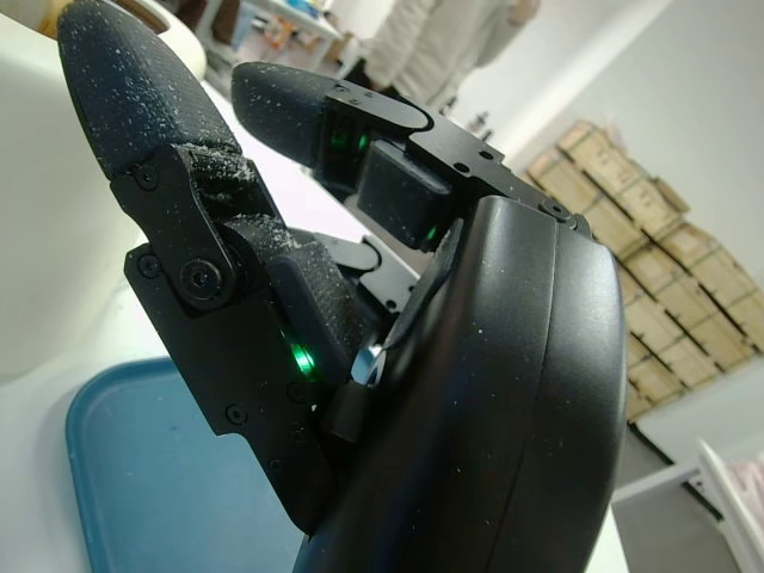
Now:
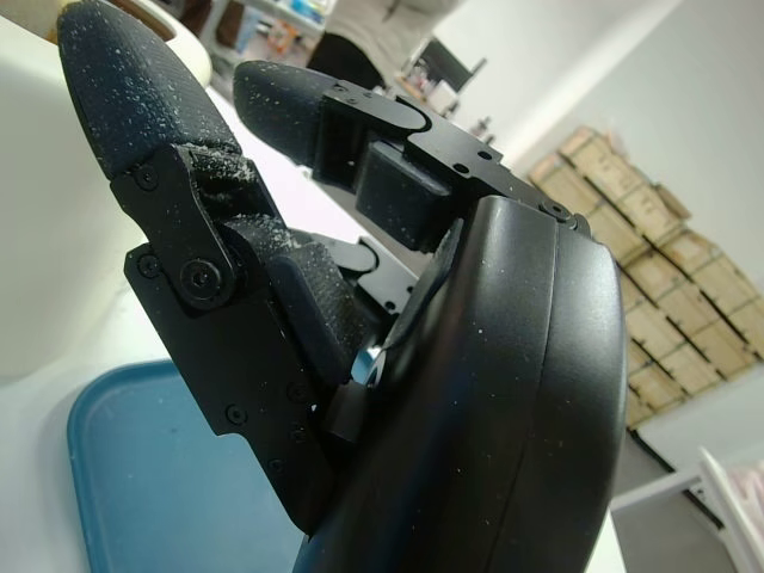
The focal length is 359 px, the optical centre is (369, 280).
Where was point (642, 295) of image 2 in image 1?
[641, 289]
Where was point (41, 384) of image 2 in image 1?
[39, 383]
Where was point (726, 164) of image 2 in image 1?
[724, 157]
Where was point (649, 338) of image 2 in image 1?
[648, 332]
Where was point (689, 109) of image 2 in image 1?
[687, 102]
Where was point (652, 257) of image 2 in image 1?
[651, 250]
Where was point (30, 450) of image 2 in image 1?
[29, 449]
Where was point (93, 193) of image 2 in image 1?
[91, 191]
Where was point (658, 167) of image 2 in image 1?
[656, 162]
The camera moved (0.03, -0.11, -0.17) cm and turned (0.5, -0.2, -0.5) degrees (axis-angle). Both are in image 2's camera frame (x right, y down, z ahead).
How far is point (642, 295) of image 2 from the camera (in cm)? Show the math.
Same point in image 1: (641, 289)
Lens distortion: small
With the camera's turn undone = (641, 289) rotated by (-0.5, 0.2, 0.5) degrees = (643, 295)
Parallax in x = 643 - 642 = 1 px, too small to triangulate
Depth by eye: about 280.0 cm
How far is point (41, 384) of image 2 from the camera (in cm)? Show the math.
Same point in image 1: (39, 383)
Lens distortion: small
With the camera's turn undone = (39, 383) rotated by (-0.5, 0.2, 0.5) degrees = (40, 383)
Parallax in x = 40 - 41 = -1 px, too small to triangulate
Depth by eye: about 19.9 cm
